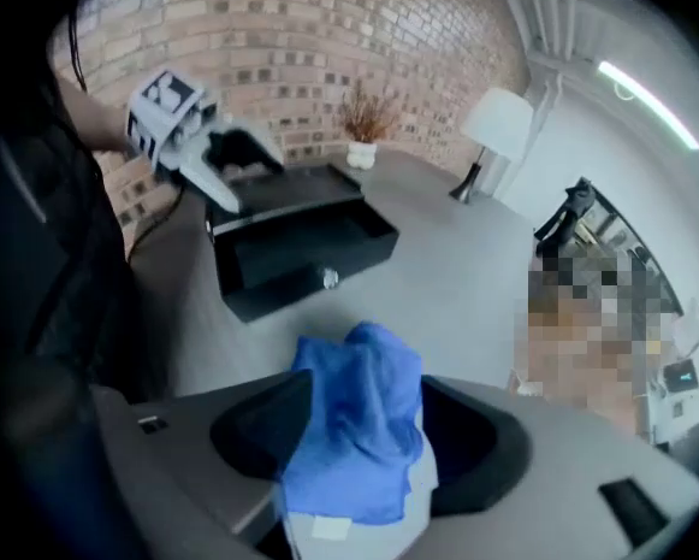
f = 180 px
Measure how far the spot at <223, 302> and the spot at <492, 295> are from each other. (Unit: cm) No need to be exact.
44 centimeters.
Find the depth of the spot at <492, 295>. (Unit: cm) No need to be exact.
28 centimeters.
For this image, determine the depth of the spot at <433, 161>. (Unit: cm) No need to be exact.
133 centimeters.
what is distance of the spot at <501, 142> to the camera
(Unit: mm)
321 millimeters.
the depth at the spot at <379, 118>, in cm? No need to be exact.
44 centimeters.
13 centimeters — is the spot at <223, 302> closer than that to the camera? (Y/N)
N.
